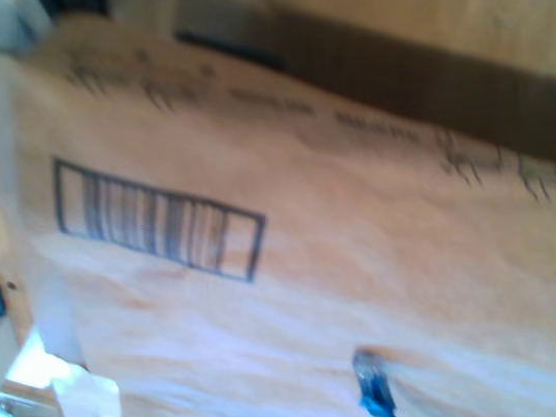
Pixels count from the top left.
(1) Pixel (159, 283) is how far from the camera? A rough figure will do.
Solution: 26 cm
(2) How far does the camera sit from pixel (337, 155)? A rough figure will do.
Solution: 19 cm
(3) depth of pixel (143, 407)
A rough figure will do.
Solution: 42 cm
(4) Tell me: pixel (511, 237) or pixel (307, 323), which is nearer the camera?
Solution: pixel (511, 237)
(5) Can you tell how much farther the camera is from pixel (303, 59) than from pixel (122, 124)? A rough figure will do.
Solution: 8 cm
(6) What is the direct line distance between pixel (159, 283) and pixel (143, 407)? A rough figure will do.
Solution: 19 cm
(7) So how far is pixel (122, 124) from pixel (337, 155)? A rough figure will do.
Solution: 7 cm
